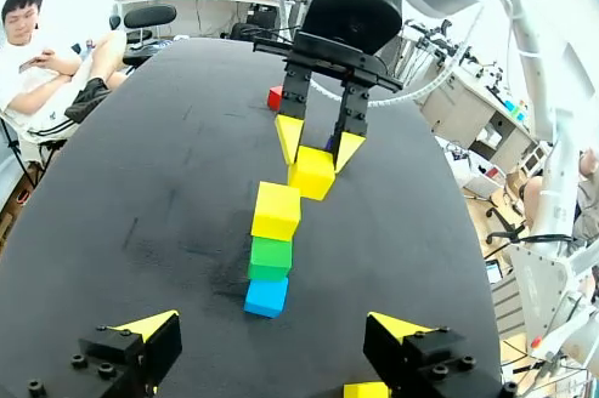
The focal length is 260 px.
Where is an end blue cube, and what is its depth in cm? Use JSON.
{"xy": [266, 295], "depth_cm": 20.1}
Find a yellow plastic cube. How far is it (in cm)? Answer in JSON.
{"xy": [312, 174], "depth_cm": 18.9}
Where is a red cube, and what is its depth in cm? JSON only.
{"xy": [272, 96], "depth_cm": 38.4}
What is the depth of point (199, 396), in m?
0.170
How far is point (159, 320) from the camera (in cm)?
8.8
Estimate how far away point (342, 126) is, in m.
0.192
